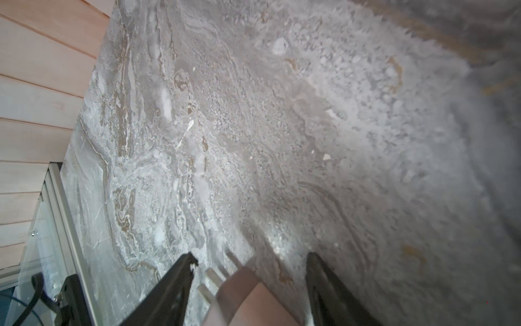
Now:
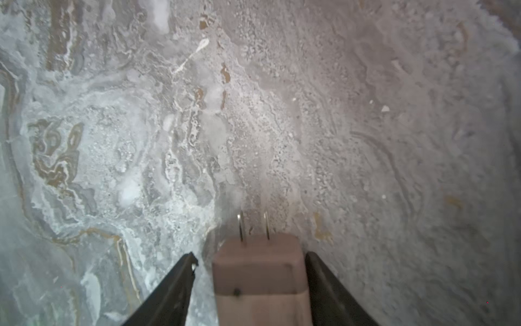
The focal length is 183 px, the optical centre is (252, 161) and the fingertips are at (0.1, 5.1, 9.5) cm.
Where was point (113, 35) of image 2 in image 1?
[145, 128]
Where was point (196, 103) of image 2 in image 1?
[190, 168]
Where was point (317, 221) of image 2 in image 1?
[280, 266]
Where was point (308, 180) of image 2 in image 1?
[268, 228]
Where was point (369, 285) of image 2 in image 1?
out of view
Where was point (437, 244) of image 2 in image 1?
[402, 302]
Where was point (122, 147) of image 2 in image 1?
[154, 204]
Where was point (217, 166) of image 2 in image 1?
[205, 216]
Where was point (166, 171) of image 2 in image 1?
[177, 220]
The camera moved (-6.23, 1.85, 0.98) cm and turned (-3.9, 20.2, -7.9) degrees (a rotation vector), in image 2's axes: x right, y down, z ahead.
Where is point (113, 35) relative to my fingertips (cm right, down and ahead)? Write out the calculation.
Match in image 1: (145, 128)
Lens distortion: small
With the camera's turn undone = (145, 128) rotated by (3.9, -20.2, 7.9) degrees = (36, 75)
Shift in x = 36 - 113 = -77 px
Pixels from centre = 36 - 252 = -216 px
Depth = (focal length × move right - pixels from centre × move ahead) / shift = (183 × (-6.23) - (-216) × 0.98) / (-77) = (-1140.09 - (-211.68)) / (-77) = -928.41 / (-77) = 12.1 cm
Right of the camera ≈ -9.2 cm
Down from the camera ≈ -7.8 cm
From the fingertips = (right, down, depth) - fingertips = (-9.2, -7.8, 12.1) - (0.1, 5.1, 9.5) = (-9.3, -12.9, 2.6) cm
Between the fingers? no
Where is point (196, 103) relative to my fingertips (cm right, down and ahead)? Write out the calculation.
Match in image 1: (190, 168)
Lens distortion: small
With the camera's turn undone = (190, 168) rotated by (3.9, -20.2, 7.9) degrees = (105, 140)
Shift in x = 105 - 196 = -91 px
Pixels from centre = 105 - 252 = -147 px
Depth = (focal length × move right - pixels from centre × move ahead) / shift = (183 × (-6.23) - (-147) × 0.98) / (-91) = (-1140.09 - (-144.06)) / (-91) = -996.03 / (-91) = 10.9 cm
Right of the camera ≈ -3.3 cm
Down from the camera ≈ -3.2 cm
From the fingertips = (right, down, depth) - fingertips = (-3.3, -3.2, 10.9) - (0.1, 5.1, 9.5) = (-3.4, -8.3, 1.4) cm
Between the fingers? no
